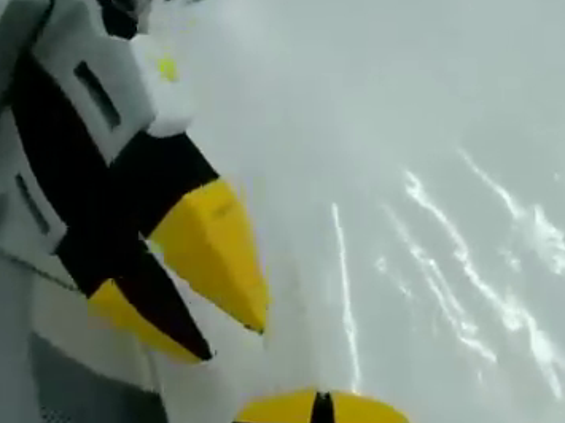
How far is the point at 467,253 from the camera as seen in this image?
163mm

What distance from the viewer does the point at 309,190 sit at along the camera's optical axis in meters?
0.226

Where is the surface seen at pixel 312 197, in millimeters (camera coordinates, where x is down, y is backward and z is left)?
(-9, -222, -20)

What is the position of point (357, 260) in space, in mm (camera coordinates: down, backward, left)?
(27, -185, -42)

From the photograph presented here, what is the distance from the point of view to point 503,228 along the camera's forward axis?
0.163 metres

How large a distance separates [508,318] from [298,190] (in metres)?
0.155

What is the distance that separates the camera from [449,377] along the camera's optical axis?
130 mm

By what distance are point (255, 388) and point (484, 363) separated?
11.7 centimetres

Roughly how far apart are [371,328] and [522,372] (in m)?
0.082

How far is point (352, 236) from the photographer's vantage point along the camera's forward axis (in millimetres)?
195

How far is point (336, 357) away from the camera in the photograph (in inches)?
6.16

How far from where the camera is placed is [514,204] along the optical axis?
0.551ft

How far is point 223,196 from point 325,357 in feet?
0.318

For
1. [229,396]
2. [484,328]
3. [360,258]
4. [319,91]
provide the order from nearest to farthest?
[484,328], [229,396], [360,258], [319,91]

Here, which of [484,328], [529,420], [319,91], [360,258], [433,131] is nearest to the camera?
[529,420]

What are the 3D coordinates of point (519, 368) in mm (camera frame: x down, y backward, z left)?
(75, -118, -111)

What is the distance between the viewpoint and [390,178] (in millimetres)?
210

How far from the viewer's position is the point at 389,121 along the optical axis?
242 mm

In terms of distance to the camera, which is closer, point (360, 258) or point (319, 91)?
point (360, 258)

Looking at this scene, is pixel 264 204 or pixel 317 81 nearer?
pixel 264 204

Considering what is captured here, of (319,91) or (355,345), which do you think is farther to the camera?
(319,91)

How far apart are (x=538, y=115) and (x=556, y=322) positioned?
16.6cm

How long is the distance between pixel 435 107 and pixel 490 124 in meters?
0.047
